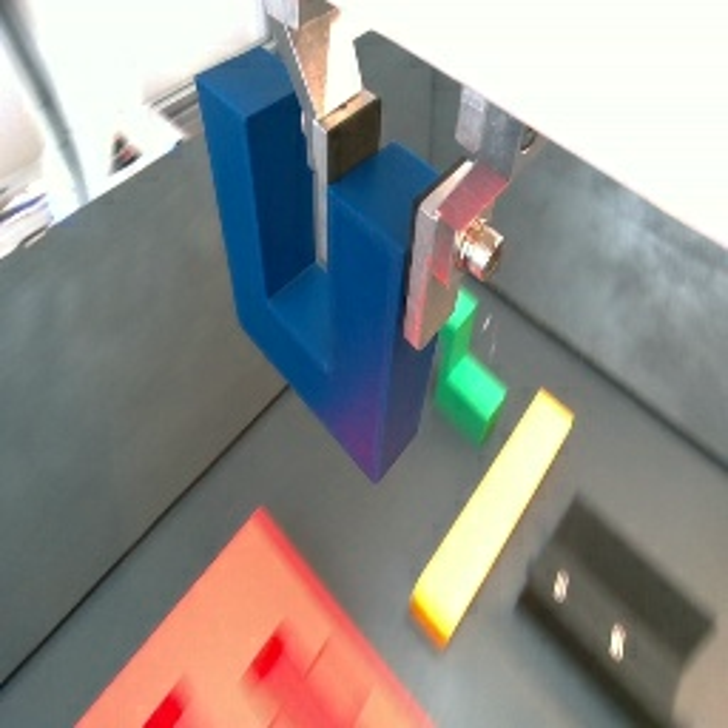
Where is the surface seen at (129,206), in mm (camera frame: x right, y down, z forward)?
(-199, -106, 389)

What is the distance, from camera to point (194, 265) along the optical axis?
0.422m

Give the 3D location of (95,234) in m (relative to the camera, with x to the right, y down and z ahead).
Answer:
(-0.221, -0.085, 0.376)

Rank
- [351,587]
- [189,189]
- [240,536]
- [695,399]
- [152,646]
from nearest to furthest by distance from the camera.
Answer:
[152,646]
[240,536]
[351,587]
[189,189]
[695,399]

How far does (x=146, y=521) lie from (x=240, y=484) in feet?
0.281

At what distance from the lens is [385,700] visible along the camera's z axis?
0.982 ft

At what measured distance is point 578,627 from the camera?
32.6 centimetres

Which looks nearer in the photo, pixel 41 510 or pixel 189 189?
pixel 41 510

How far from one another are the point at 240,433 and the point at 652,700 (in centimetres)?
37.8

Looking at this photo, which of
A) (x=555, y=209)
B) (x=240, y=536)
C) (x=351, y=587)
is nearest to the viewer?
(x=240, y=536)

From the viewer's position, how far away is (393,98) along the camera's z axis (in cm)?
55.3

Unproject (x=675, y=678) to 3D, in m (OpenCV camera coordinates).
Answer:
(0.252, 0.184, 0.348)

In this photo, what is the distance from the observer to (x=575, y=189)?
19.94 inches

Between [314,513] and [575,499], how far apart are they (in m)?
0.235

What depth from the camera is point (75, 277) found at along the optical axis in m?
0.368

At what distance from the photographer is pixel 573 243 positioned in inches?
19.99

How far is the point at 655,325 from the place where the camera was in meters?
0.468

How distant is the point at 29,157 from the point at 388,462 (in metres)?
0.743

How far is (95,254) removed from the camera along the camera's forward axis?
0.376m

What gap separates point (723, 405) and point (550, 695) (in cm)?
28.5

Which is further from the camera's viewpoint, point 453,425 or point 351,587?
point 453,425

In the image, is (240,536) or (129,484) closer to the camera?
(240,536)

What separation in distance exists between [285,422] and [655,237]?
0.419 m
